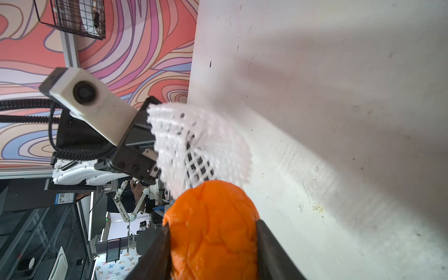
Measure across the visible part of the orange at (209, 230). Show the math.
Physical size ≈ 4.1 cm
Edge pixels: (169, 230), (256, 230)
Apparent size = 256 - 169 = 87 px
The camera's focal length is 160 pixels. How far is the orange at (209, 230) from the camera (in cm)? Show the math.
Distance from the camera = focal length × physical size / apparent size = 160 × 4.1 / 87 = 7.5 cm
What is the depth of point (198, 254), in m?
0.068
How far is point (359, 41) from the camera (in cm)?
12.1
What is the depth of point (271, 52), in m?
0.207
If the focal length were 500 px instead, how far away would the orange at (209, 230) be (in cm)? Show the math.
Distance from the camera = focal length × physical size / apparent size = 500 × 4.1 / 87 = 23.6 cm
